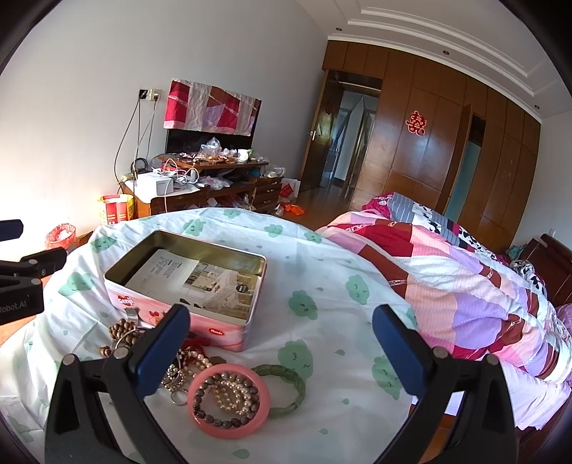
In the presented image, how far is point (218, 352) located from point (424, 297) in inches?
20.30

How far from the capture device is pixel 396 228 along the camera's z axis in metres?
0.804

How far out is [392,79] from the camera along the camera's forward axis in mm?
2084

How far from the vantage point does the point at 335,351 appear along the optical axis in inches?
9.79

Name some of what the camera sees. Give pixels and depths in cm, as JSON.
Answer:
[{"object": "open pink tin", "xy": [185, 282], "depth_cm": 30.6}, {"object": "bedroom worktop", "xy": [321, 271], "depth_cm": 40.8}]

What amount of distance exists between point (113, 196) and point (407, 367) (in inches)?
62.48

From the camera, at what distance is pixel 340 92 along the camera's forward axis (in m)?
3.081

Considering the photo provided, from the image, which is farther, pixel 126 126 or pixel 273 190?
pixel 273 190

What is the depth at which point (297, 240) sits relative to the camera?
494mm

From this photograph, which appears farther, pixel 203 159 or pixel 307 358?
pixel 203 159

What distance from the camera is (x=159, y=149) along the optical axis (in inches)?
52.06

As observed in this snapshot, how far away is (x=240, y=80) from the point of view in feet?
5.195

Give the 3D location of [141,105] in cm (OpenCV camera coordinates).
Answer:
(-92.4, -92.2, 103.5)

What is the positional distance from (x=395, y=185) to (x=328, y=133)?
5.114 ft

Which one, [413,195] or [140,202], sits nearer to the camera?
[140,202]

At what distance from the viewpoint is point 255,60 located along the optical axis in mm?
1570

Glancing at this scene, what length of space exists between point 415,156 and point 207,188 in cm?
259.7

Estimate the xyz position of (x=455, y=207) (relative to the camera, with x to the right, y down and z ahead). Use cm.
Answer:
(233.5, -47.3, 219.0)
